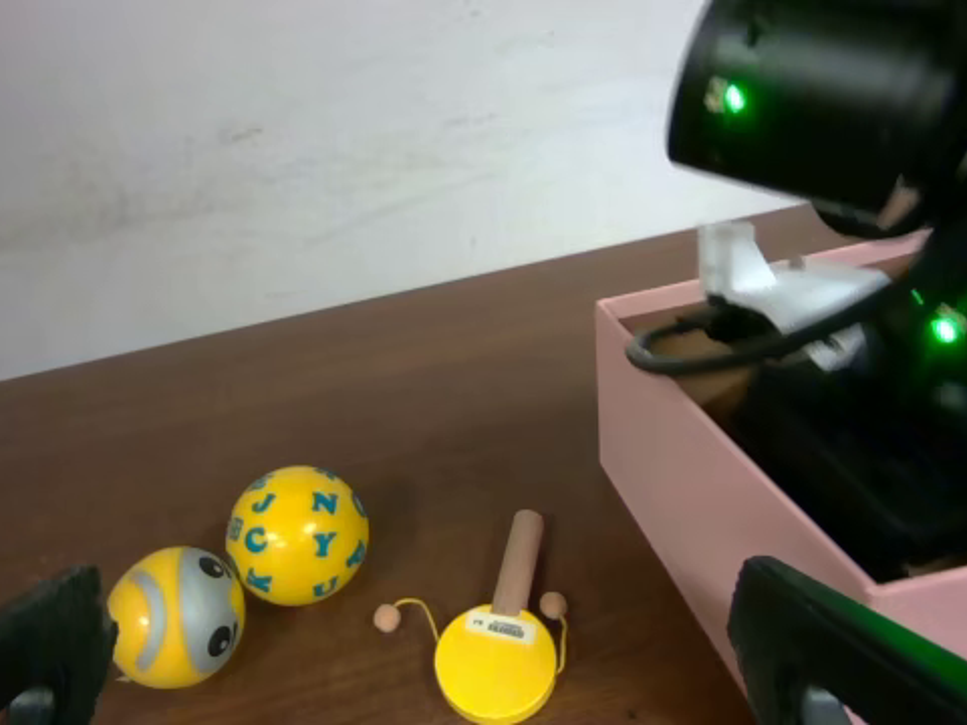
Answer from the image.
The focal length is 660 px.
Between the wooden handle and the ball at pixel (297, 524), which has the larger pixel column number, counting from the image's left edge: the ball or the wooden handle?

the wooden handle

Which of the wooden handle or the ball would come nearer the other if slid leftward in the camera's view?

the wooden handle

